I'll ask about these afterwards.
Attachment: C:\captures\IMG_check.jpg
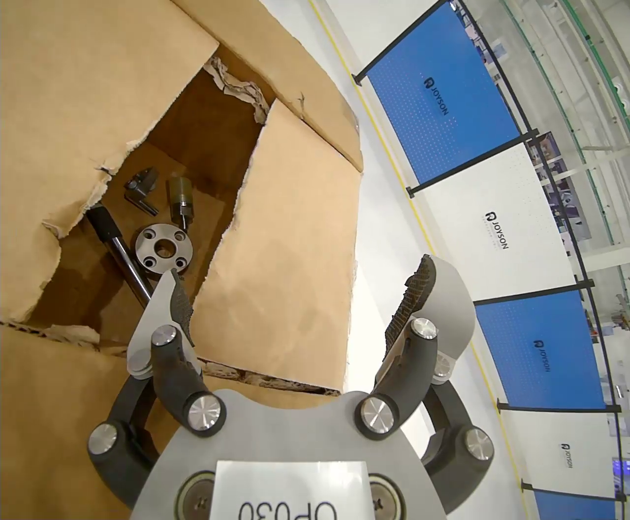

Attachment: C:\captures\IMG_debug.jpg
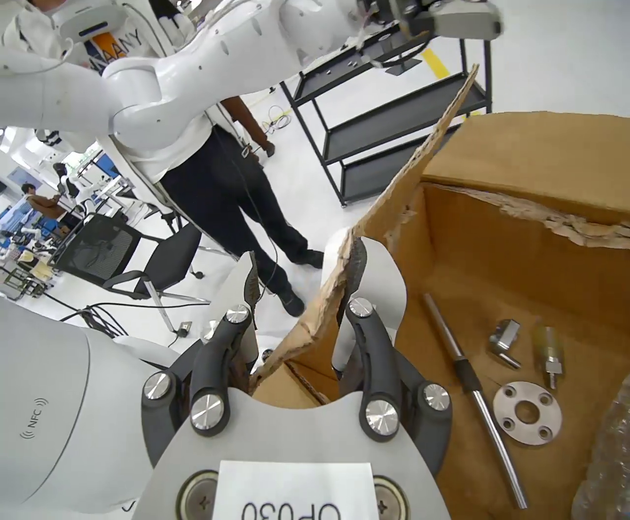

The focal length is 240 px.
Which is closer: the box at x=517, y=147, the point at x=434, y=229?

The box at x=517, y=147.

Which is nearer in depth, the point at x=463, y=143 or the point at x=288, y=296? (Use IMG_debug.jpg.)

The point at x=463, y=143.

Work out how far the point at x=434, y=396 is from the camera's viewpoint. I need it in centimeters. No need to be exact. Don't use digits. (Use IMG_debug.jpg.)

Six centimetres.

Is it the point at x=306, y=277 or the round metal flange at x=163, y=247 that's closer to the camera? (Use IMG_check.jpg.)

The point at x=306, y=277.

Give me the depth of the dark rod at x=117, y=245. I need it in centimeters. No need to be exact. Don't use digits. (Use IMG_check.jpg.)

Twenty-one centimetres.

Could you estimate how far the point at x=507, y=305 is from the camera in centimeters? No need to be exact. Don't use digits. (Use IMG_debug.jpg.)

Twenty-seven centimetres.

